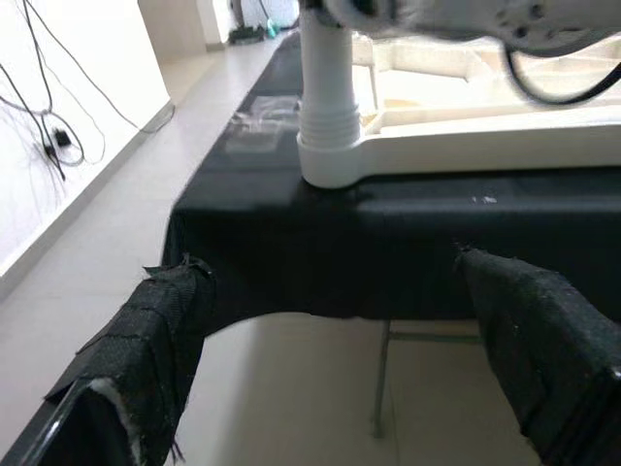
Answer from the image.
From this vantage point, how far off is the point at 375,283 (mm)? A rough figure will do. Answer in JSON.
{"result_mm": 312}
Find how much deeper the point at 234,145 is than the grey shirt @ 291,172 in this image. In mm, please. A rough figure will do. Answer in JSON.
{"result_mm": null}
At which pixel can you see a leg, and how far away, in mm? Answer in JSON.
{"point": [329, 98], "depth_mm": 284}
